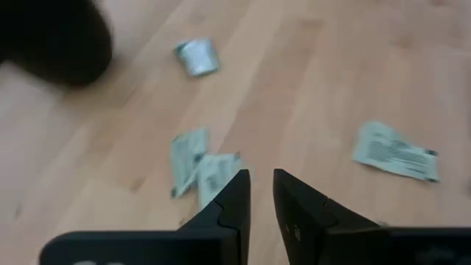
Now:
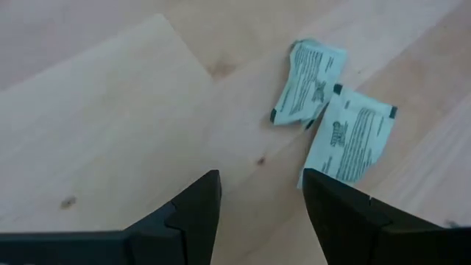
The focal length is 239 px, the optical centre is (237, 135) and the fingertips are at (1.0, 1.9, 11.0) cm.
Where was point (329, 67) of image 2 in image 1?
[196, 143]
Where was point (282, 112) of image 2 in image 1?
[179, 186]
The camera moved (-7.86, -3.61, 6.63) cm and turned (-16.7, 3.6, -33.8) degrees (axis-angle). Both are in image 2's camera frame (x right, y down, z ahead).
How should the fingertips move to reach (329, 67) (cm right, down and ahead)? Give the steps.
In image 1: (196, 143)
Lens distortion: small
Without the rotation = (196, 143) rotated by (16.7, -3.6, 33.8) degrees = (202, 45)
Disparity in x = 202 - 329 = -127 px
Pixels from centre = 202 - 237 = -35 px
Depth = (focal length * move right - pixels from centre * move ahead) / disparity = (239 * (-7.86) - (-35) * 6.63) / (-127) = (-1878.54 - (-232.05)) / (-127) = -1646.49 / (-127) = 13.0 cm
Right of the camera = (x - centre x) * depth / focal length = (329 - 237) * 13.0 / 239 = 5.0 cm
Down from the camera = (y - centre y) * depth / focal length = (67 - 135) * 13.0 / 239 = -3.7 cm
Offset = (right, down, depth) - fingertips = (5.0, -3.7, 13.0) - (1.0, 1.9, 11.0) = (4.0, -5.6, 2.0) cm
Between the fingers? no
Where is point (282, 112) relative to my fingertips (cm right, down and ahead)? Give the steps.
In image 1: (179, 186)
Lens distortion: small
Without the rotation = (179, 186) rotated by (16.7, -3.6, 33.8) degrees = (165, 74)
Disparity in x = 165 - 282 = -117 px
Pixels from centre = 165 - 237 = -72 px
Depth = (focal length * move right - pixels from centre * move ahead) / disparity = (239 * (-7.86) - (-72) * 6.63) / (-117) = (-1878.54 - (-477.36)) / (-117) = -1401.18 / (-117) = 12.0 cm
Right of the camera = (x - centre x) * depth / focal length = (282 - 237) * 12.0 / 239 = 2.3 cm
Down from the camera = (y - centre y) * depth / focal length = (112 - 135) * 12.0 / 239 = -1.2 cm
Offset = (right, down, depth) - fingertips = (2.3, -1.2, 12.0) - (1.0, 1.9, 11.0) = (1.3, -3.1, 1.0) cm
Between the fingers? no
